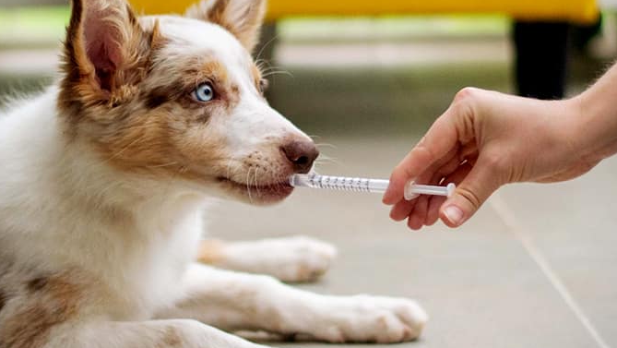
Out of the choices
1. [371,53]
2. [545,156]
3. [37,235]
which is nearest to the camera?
[545,156]

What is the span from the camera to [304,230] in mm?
3223

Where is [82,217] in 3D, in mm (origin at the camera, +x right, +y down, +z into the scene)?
(-385, 74, 2240)

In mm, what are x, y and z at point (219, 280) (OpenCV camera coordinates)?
(-166, 198, 2467)

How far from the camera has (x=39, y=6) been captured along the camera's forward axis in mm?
4292

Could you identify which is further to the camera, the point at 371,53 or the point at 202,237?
the point at 371,53

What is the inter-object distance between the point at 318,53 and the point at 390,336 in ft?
10.6

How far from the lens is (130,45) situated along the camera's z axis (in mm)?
2143

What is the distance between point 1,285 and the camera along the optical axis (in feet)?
7.22

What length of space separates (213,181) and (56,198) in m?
0.30

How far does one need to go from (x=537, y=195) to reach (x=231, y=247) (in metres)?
1.05

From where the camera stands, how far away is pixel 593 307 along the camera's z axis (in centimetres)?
264

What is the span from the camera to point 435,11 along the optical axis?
4.01 meters

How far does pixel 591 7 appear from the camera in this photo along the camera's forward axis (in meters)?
4.00

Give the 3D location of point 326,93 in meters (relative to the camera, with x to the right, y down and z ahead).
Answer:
(0.07, -0.29, 4.78)

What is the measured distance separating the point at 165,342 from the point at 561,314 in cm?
88

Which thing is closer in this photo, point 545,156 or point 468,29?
point 545,156

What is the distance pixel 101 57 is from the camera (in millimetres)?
2176

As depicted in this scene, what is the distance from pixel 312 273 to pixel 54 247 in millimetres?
735

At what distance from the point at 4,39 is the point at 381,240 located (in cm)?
306

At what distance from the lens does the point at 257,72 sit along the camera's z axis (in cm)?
228

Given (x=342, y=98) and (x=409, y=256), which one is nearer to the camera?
(x=409, y=256)

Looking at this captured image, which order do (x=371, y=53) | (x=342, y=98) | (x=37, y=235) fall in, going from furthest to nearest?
(x=371, y=53), (x=342, y=98), (x=37, y=235)
